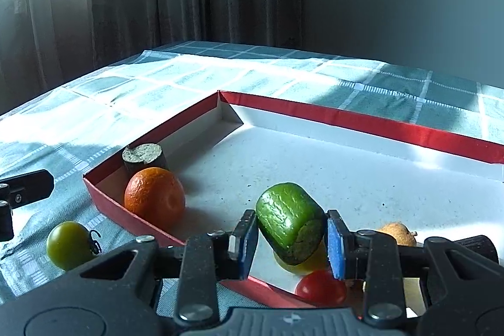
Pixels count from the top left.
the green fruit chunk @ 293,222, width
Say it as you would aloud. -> one inch
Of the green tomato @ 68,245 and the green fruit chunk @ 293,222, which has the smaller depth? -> the green fruit chunk
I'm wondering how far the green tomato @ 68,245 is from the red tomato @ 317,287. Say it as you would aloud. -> six inches
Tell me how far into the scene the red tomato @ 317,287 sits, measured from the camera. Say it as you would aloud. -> six inches
